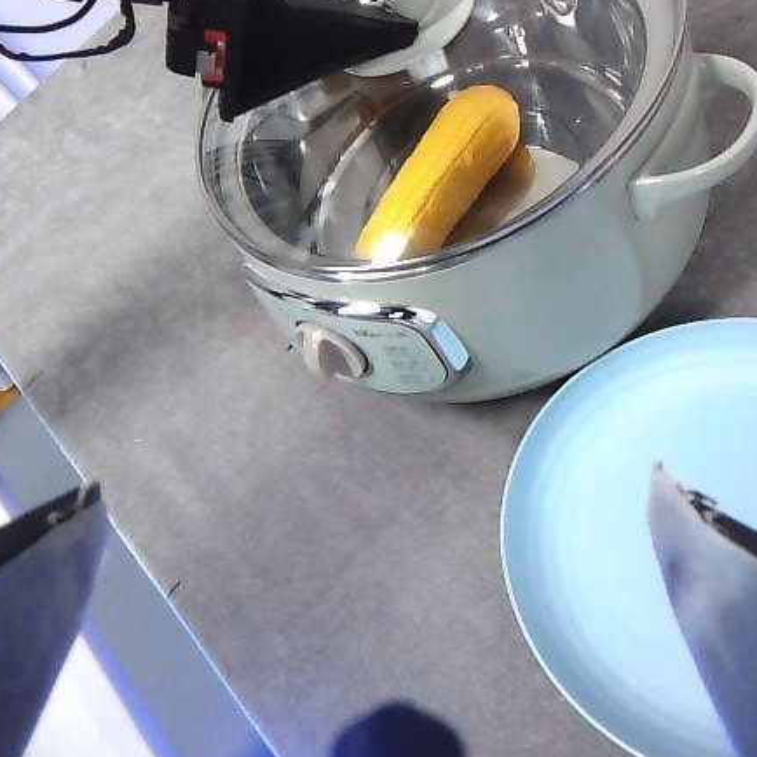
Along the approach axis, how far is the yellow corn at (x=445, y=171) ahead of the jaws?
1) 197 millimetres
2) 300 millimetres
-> 2
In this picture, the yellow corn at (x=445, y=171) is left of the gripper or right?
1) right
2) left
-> 1
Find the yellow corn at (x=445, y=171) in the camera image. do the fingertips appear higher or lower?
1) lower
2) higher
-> 1
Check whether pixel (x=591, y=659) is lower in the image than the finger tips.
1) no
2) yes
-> 2
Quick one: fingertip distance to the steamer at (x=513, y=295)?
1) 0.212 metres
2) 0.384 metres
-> 1
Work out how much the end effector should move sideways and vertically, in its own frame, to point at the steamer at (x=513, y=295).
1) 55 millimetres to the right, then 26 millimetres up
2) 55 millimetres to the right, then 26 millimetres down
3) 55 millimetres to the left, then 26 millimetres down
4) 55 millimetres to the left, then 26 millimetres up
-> 2
